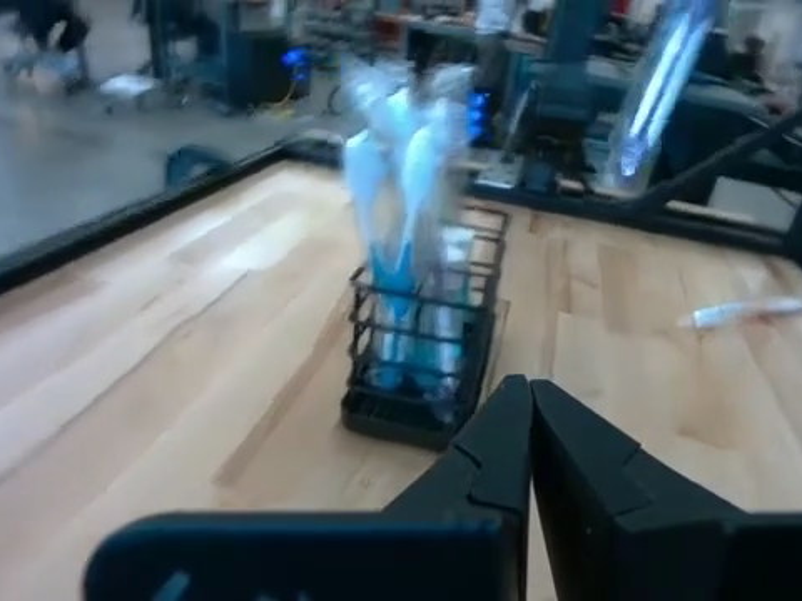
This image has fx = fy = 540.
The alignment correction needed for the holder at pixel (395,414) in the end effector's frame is 6 centimeters left and 12 centimeters down.
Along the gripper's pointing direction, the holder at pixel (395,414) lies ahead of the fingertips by 18 centimeters.
